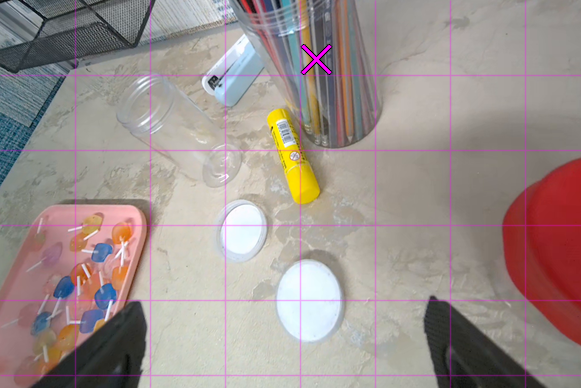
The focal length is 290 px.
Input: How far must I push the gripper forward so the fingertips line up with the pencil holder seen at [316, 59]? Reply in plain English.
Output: About 0.146 m.
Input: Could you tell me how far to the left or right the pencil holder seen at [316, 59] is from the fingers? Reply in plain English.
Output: I'd say 0.019 m right.
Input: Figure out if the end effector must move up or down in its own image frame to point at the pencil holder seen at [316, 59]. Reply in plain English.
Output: Up.
